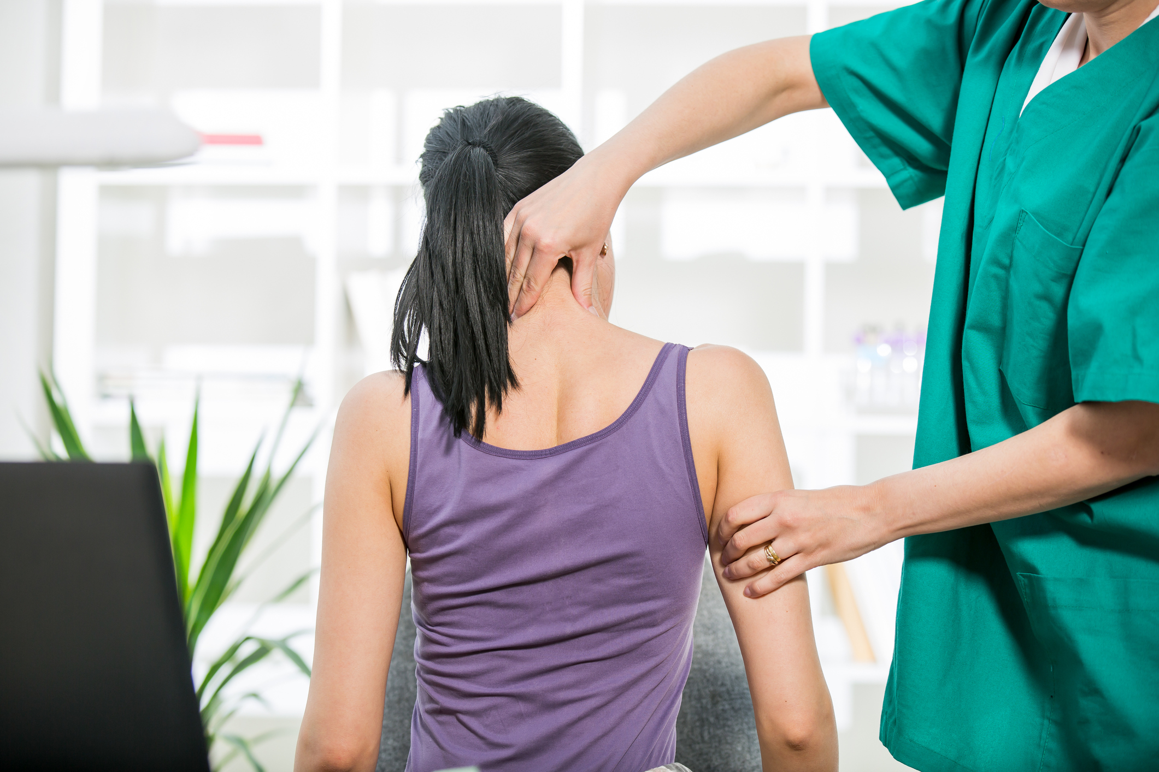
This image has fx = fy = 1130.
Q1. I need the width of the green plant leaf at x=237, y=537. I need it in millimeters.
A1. 30 millimeters

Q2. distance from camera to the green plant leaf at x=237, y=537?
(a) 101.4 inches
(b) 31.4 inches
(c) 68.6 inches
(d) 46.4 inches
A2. d

